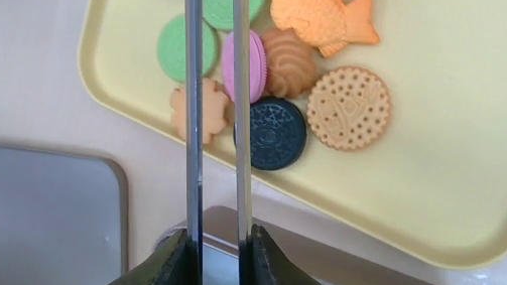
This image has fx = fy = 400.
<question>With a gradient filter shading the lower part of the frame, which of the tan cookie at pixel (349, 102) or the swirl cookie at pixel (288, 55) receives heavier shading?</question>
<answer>The tan cookie</answer>
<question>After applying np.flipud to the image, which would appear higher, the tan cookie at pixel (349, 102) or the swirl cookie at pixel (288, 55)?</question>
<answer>The tan cookie</answer>
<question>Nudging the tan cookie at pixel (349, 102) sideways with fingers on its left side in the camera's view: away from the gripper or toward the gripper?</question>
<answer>Away from the gripper</answer>
